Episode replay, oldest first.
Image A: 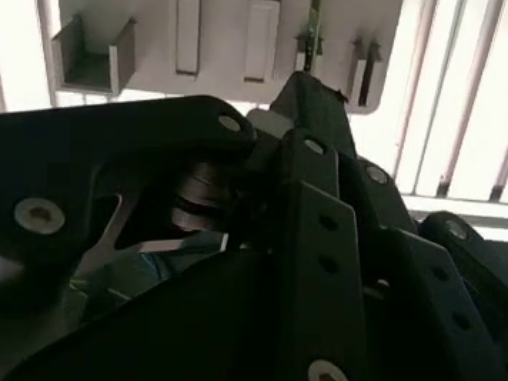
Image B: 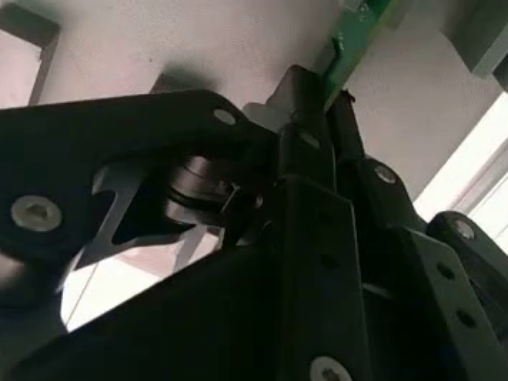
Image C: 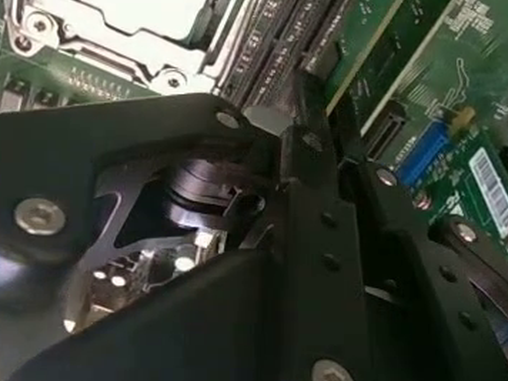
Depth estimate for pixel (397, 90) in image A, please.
Roughly 0.367 metres.
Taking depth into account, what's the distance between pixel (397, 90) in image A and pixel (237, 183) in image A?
About 0.277 metres apart.
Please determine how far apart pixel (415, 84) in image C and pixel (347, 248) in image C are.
Somewhere around 0.114 metres.
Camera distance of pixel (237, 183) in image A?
Somewhere near 0.116 metres.
